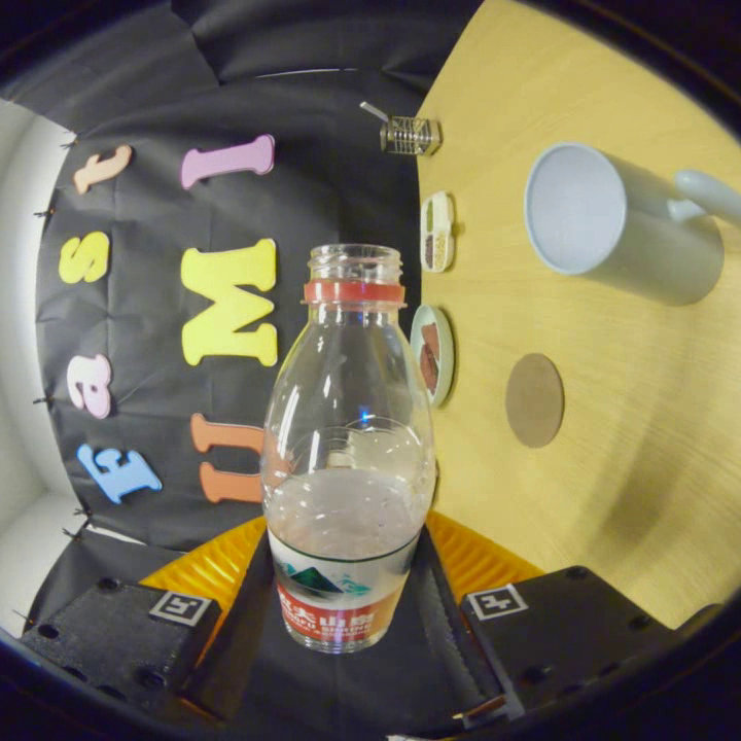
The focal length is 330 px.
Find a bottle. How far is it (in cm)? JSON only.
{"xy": [350, 444], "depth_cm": 9.1}
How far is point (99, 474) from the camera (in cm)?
92.4
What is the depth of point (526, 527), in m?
0.28
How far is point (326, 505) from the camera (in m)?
0.09
